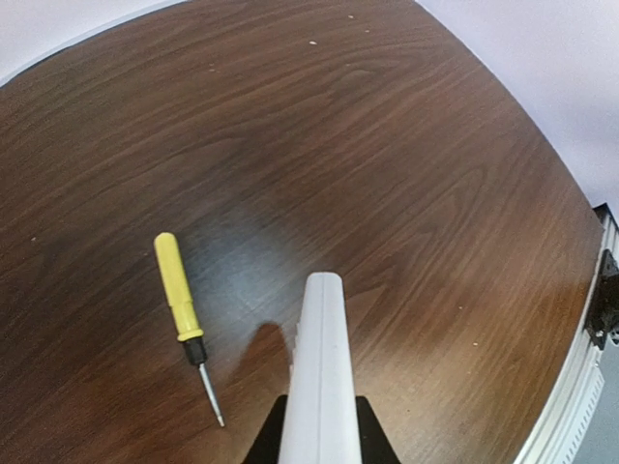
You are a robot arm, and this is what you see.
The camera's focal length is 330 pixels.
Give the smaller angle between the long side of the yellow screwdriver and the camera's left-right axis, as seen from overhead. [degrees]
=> Approximately 70°.
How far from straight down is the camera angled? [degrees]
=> Approximately 26°.
